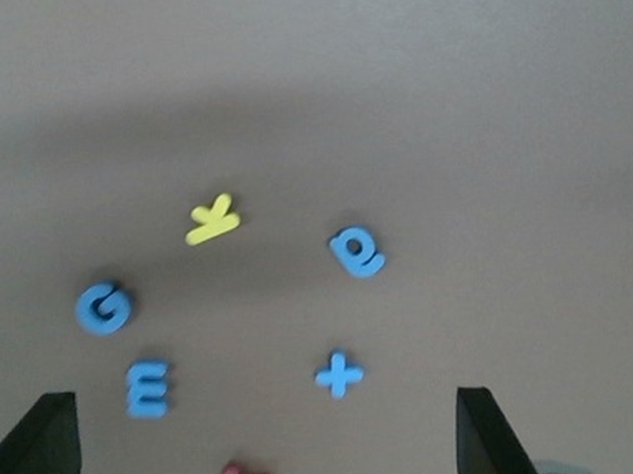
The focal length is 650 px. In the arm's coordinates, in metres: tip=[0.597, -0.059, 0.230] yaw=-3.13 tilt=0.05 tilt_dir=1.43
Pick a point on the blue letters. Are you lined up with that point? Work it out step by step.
Blue letters: pixel (152, 390)
Where the gripper would land: (290, 203)
Offset right in the image ~ -0.090 m
Offset up in the image ~ -0.120 m
Image right, in the arm's axes = (cos(yaw), sin(yaw)) = (cos(-3.13), sin(-3.13)) = (-1.000, -0.012)
Image up, in the arm's axes = (-sin(yaw), cos(yaw)) = (0.012, -1.000)
Move = offset right * image right + offset up * image up = -0.090 * (-1.000, -0.012) + (-0.120) * (0.012, -1.000) = (0.089, 0.121) m
Goal = tip + move = (0.597, -0.059) + (0.089, 0.121) = (0.686, 0.062) m
Length of the move = sqrt(0.089**2 + 0.121**2) = 0.150 m
Lined up (within 0.02 m)? 0.150 >= 0.02, so no
